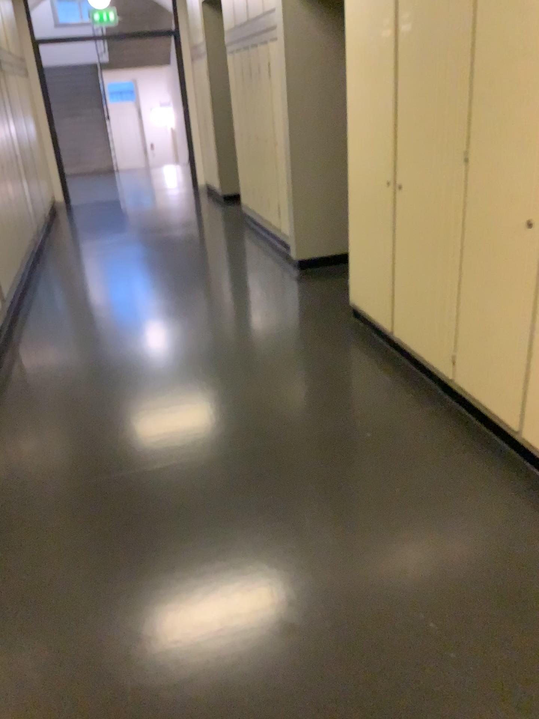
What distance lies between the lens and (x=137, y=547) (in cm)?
211

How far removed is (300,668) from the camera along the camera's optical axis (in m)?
1.63

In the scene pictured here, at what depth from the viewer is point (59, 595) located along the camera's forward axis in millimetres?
1937

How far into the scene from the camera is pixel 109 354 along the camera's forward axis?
3723 millimetres

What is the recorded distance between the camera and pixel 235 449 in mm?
2643

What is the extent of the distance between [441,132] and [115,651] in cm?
227

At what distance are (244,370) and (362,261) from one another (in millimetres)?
971

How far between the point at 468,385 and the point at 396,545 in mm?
900

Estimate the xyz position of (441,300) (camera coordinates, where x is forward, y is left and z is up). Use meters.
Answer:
(2.77, -0.79, 0.23)

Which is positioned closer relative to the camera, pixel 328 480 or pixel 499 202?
pixel 499 202

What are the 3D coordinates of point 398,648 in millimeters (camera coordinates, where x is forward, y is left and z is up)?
(1663, -360, -821)

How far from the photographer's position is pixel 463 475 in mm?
2350

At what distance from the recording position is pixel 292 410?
293 centimetres

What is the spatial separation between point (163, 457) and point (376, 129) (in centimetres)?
197

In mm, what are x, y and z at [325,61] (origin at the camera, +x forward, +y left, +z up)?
(4582, -437, 2207)

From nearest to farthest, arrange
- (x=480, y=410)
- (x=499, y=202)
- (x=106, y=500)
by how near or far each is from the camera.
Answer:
(x=499, y=202), (x=106, y=500), (x=480, y=410)

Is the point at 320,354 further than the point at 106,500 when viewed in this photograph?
Yes

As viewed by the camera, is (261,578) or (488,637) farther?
(261,578)

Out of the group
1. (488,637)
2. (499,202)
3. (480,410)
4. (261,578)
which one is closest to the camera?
(488,637)

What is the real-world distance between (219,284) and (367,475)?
8.98 feet

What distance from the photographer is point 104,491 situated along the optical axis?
2.43 meters

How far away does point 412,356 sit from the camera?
126 inches

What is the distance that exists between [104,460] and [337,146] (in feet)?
11.0
